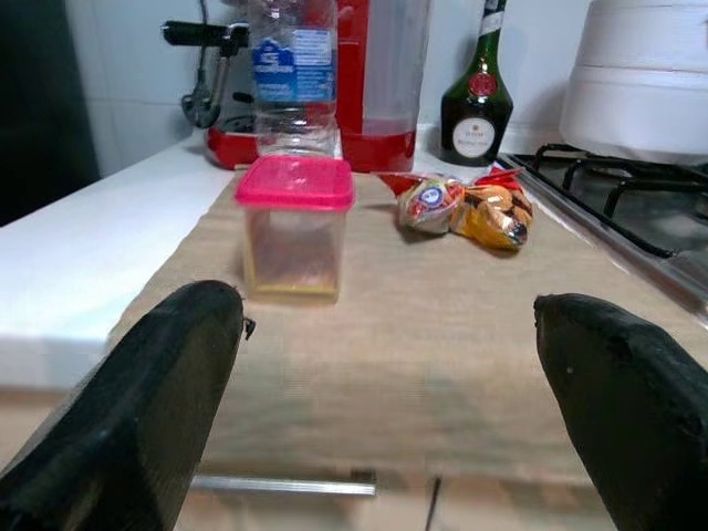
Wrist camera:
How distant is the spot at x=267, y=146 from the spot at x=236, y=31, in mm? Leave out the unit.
241
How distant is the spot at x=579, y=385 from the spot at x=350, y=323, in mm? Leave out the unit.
169
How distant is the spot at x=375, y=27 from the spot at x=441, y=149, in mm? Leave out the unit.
232
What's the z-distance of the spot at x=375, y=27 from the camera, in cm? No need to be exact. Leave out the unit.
47
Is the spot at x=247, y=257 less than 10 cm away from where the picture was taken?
nope
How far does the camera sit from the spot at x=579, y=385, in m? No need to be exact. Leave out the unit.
0.08
